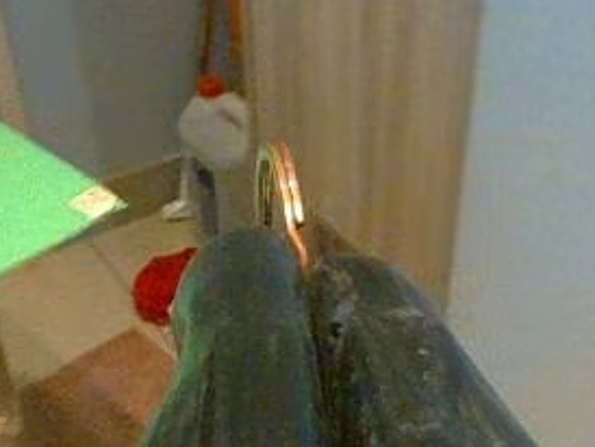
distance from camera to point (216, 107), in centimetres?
117.8 cm

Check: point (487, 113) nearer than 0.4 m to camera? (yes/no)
no

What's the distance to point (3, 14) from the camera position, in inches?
43.9 in

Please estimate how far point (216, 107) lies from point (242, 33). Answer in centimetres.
20.3 cm

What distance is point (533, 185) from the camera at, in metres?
0.502 m

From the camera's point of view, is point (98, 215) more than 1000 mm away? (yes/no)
no

